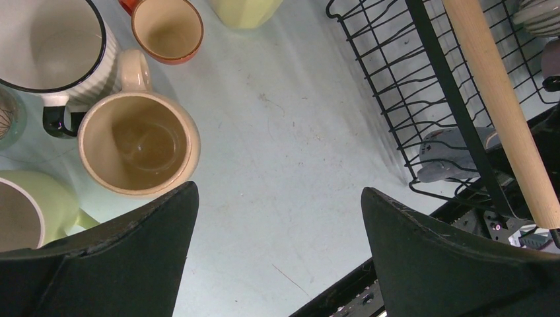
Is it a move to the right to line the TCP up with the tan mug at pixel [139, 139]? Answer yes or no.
No
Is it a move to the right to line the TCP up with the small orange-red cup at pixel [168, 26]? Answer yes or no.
No
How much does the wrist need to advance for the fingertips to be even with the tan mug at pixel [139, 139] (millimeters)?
The tan mug at pixel [139, 139] is 131 mm ahead.
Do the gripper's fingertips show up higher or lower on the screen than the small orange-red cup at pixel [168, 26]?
The gripper's fingertips are lower in the image.
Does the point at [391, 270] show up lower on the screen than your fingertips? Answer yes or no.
Yes.
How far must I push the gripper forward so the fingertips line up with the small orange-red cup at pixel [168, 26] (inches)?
Still 8.8 in.
